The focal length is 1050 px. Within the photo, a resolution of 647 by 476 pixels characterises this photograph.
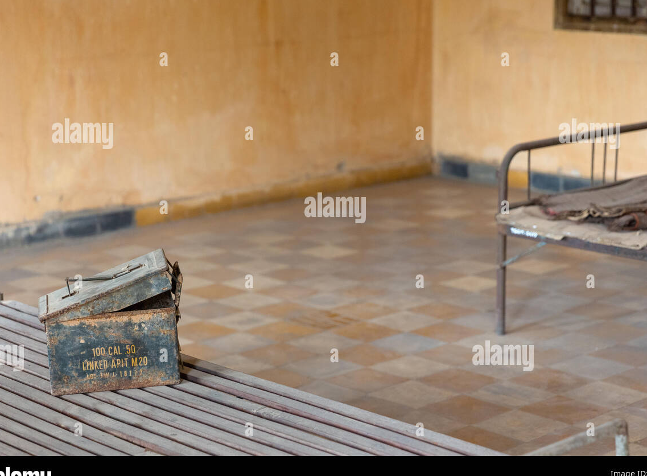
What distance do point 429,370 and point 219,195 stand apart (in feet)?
13.2

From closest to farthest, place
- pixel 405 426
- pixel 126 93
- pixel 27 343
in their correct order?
pixel 405 426, pixel 27 343, pixel 126 93

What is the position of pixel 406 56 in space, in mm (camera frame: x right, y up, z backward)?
(799, 1756, -10134)

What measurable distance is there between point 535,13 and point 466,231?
242 cm

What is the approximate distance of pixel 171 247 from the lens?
315 inches

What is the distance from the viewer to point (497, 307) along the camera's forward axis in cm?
600

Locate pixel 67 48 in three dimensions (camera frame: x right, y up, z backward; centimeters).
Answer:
(-195, 145, -801)

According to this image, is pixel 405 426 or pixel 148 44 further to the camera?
pixel 148 44

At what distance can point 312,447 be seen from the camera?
3339 millimetres

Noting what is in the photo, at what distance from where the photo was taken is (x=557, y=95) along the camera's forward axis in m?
9.43

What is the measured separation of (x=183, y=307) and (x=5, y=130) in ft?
7.53

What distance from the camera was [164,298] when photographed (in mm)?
3886

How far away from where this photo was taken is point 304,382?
211 inches

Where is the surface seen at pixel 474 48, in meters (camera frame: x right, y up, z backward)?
(1.45, 1.81, -10.01)

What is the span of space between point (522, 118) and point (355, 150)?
1.59 metres

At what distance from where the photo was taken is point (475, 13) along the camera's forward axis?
9939mm

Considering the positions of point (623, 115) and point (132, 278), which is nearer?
point (132, 278)

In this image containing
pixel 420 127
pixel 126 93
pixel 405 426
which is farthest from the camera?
pixel 420 127

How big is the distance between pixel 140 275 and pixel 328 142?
6.06 metres

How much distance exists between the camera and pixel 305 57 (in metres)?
9.38

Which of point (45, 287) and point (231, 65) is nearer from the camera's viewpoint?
point (45, 287)

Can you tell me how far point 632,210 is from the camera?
568 cm

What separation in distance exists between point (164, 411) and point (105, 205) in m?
5.01
